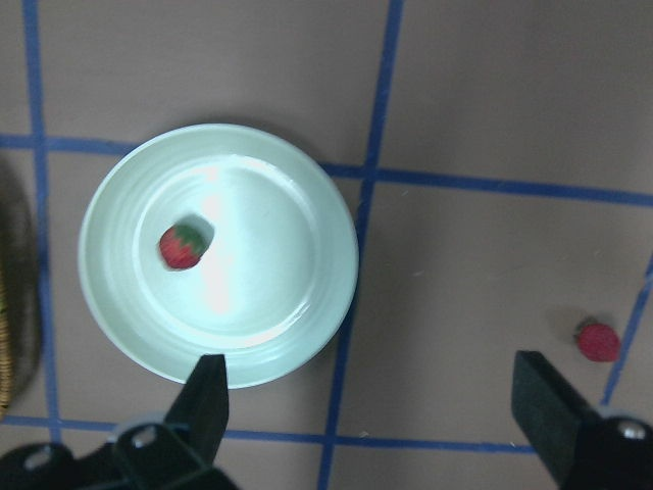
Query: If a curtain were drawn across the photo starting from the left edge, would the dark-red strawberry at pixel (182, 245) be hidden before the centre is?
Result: Yes
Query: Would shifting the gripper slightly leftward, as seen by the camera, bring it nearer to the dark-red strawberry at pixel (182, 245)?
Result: Yes
